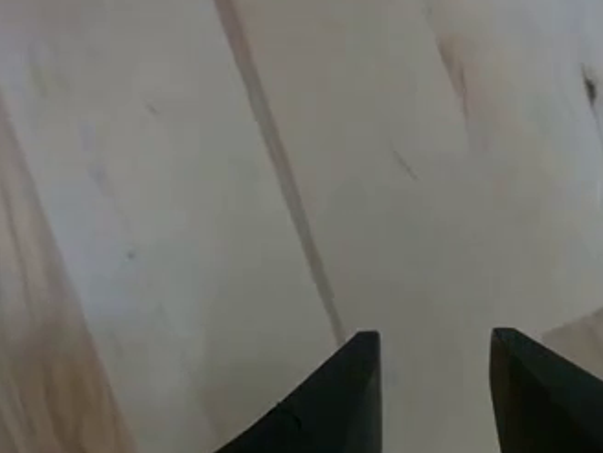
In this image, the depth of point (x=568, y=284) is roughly 13 centimetres.
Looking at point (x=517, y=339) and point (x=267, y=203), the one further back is point (x=267, y=203).
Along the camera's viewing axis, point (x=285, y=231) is 12 centimetres out.
